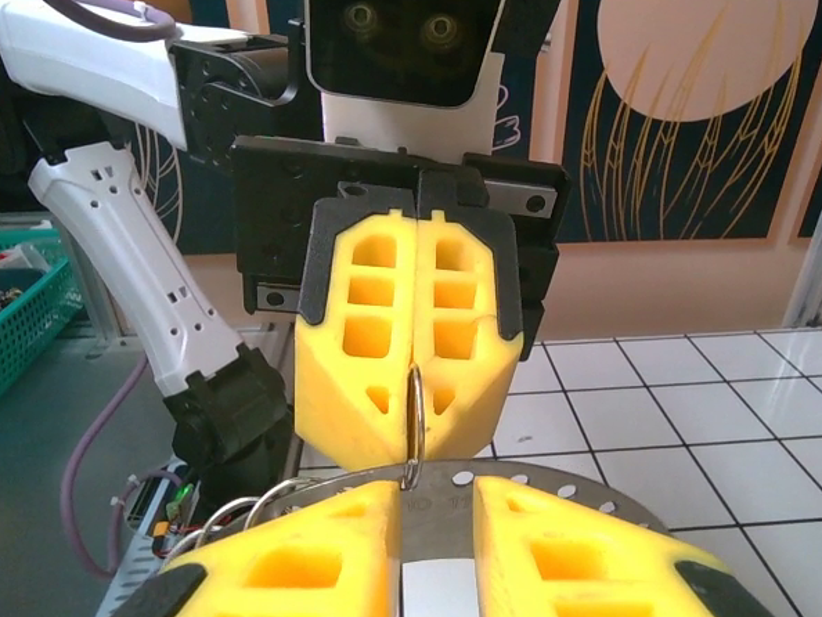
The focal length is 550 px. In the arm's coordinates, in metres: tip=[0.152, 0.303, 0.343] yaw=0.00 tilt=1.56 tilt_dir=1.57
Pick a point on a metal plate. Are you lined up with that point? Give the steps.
Metal plate: at (439, 508)
Spot straight below the gripper: below the picture
Offset right in the picture: about 0.000 m
Offset up in the picture: about 0.006 m
Picture right, in the arm's axes = (cos(yaw), sin(yaw)) = (cos(0.00), sin(0.00)) = (1.000, 0.000)
Picture up, in the arm's axes = (-sin(yaw), cos(yaw)) = (0.000, 1.000)
Move = offset right * picture right + offset up * picture up = 0.000 * (1.000, 0.000) + 0.006 * (0.000, 1.000) = (0.000, 0.006) m
Goal = tip + move = (0.152, 0.303) + (0.000, 0.006) = (0.152, 0.309) m
Distance to move = sqrt(0.000^2 + 0.006^2) = 0.006 m
Lined up (within 0.02 m)? 0.006 < 0.02, so yes
